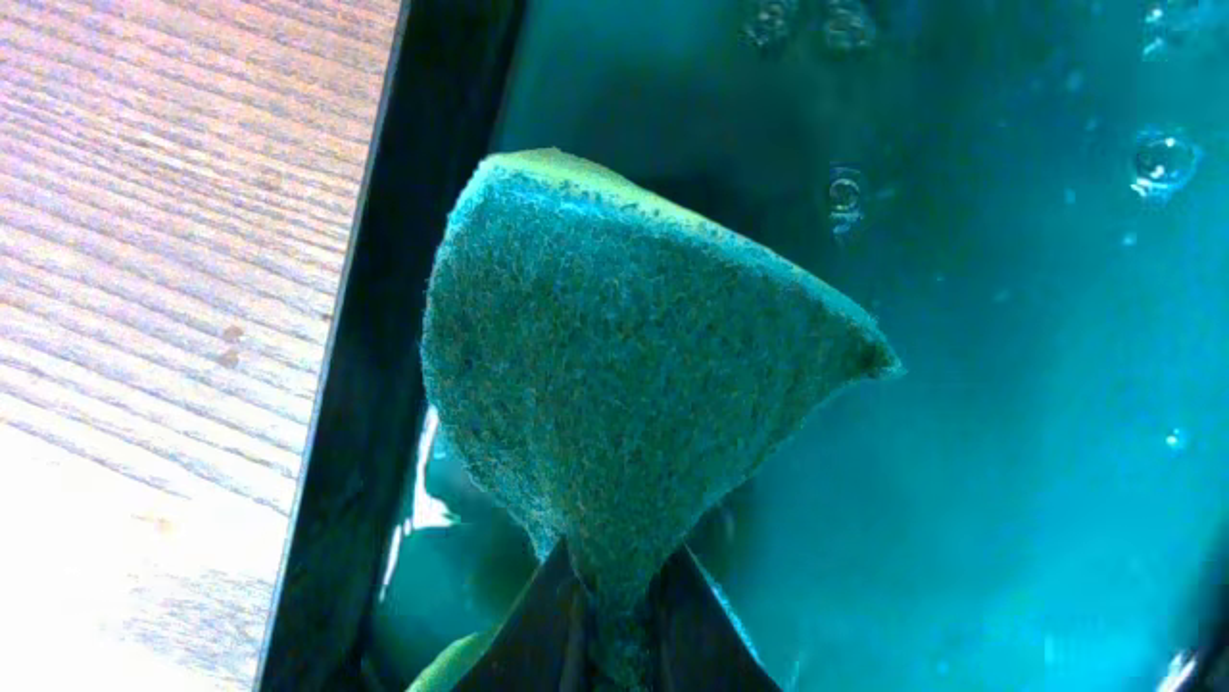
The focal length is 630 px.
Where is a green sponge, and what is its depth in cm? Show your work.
Location: (615, 366)
Edges: (435, 252), (731, 489)
Span in the image = sqrt((731 - 435)^2 + (489 - 252)^2) = 379 px
Real span ≈ 5.2 cm
Distance = focal length * real span / span in the image = 630 * 5.2 / 379 = 8.6 cm
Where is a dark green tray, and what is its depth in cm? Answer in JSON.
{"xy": [993, 379], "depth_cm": 13.1}
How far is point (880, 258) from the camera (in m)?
0.127
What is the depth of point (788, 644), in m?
0.145
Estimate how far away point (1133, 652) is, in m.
0.142
